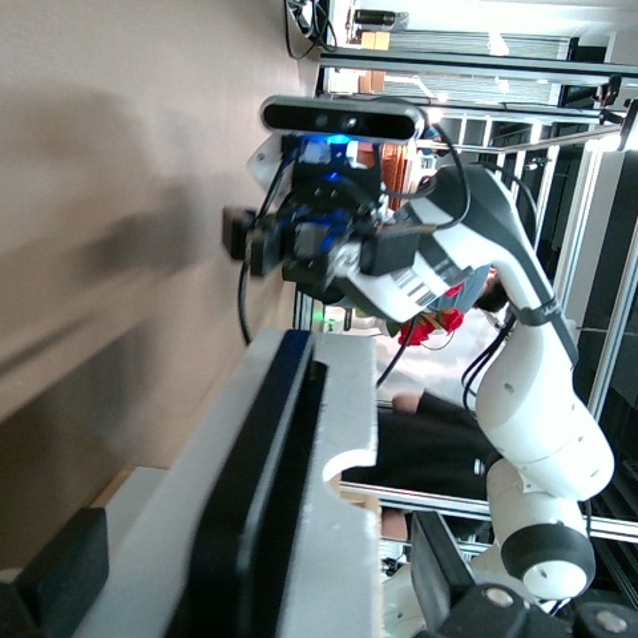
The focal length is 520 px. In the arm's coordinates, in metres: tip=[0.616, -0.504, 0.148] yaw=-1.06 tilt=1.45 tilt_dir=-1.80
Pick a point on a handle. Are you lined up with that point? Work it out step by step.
Handle: pixel (265, 492)
Going straight down, the gripper lands at: (180, 507)
Gap right in the image ≈ 0.004 m
Gap up in the image ≈ 0.011 m
Image right, in the arm's axes = (cos(yaw), sin(yaw)) = (cos(-1.06), sin(-1.06)) = (0.489, -0.872)
Image up, in the arm's axes = (-sin(yaw), cos(yaw)) = (0.872, 0.489)
Move = gap right × image right + gap up × image up = 0.004 × (0.489, -0.872) + 0.011 × (0.872, 0.489) = (0.012, 0.002) m
Goal = tip + move = (0.616, -0.504) + (0.012, 0.002) = (0.628, -0.502) m
Distance to move = √(0.012² + 0.002²) = 0.012 m
Lined up (within 0.02 m)? 0.012 < 0.02, so yes
